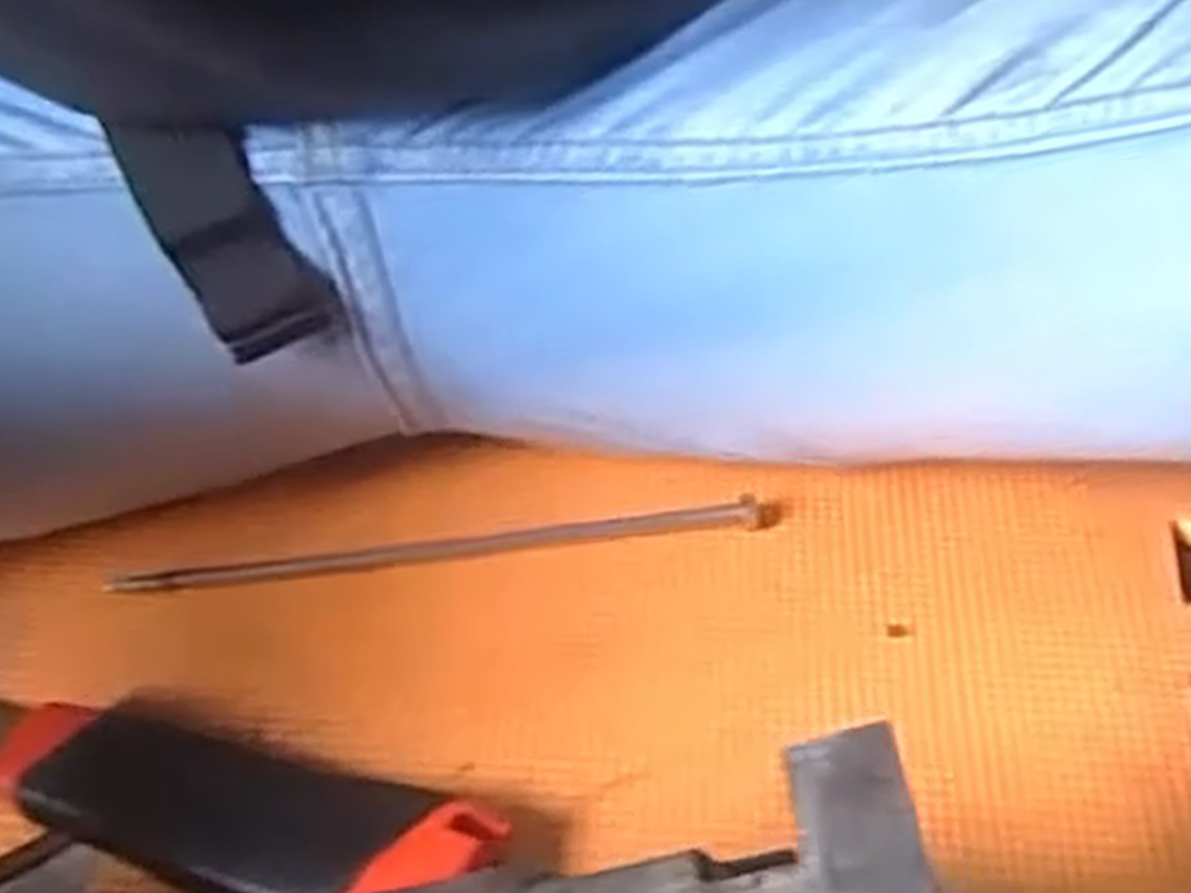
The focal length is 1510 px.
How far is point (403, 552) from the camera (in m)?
0.422
